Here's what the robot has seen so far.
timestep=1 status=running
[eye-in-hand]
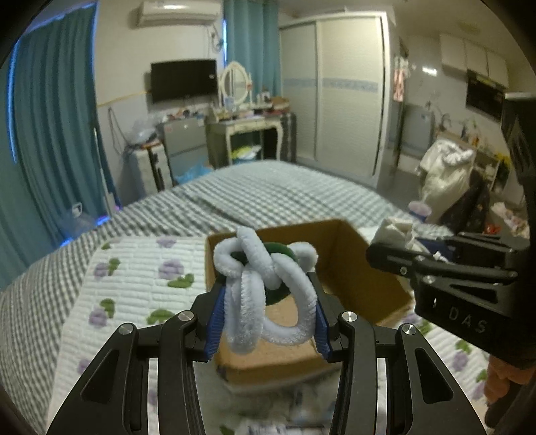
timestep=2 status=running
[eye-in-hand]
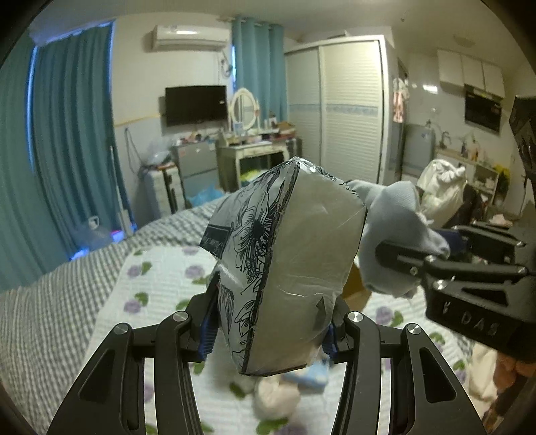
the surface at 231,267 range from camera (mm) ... 86
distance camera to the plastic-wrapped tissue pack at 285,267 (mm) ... 67
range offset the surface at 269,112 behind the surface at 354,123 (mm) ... 472
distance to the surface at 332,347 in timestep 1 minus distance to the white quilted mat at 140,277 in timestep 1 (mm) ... -242
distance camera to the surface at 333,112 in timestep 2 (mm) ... 2124
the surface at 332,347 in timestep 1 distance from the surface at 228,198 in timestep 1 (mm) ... 500
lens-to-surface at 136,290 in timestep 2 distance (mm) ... 377
